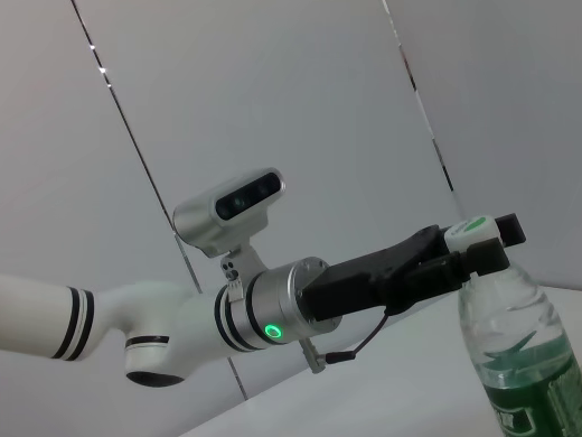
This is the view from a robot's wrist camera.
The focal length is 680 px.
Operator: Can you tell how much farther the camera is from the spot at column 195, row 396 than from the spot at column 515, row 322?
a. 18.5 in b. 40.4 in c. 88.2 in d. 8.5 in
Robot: a
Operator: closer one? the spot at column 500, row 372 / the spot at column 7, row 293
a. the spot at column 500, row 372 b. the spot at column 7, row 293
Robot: a
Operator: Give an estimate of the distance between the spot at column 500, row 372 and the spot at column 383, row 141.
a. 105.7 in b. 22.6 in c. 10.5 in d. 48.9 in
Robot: b
